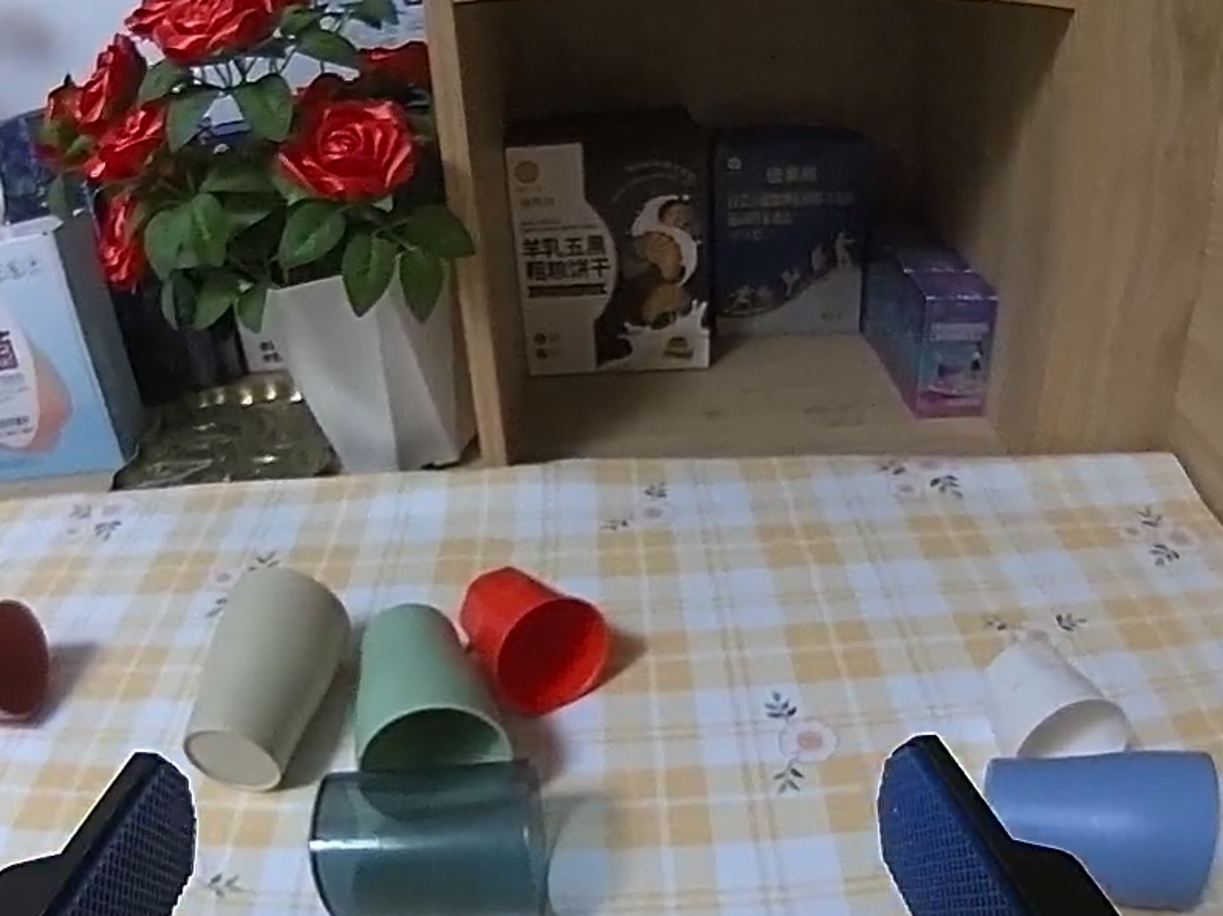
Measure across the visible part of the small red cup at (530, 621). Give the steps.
Physical span: about 8.1 cm
Edge pixels: (498, 570), (579, 698)
Apparent span = sqrt((579 - 498)^2 + (698 - 570)^2) = 151 px
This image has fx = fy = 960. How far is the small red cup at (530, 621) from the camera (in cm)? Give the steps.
Distance = focal length * physical span / apparent span = 960 * 8.1 / 151 = 51.5 cm
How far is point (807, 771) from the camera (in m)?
0.447
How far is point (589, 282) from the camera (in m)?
0.842
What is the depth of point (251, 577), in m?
0.506
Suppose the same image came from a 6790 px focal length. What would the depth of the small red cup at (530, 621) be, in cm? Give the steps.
Distance = focal length * physical span / apparent span = 6790 * 8.1 / 151 = 364.2 cm
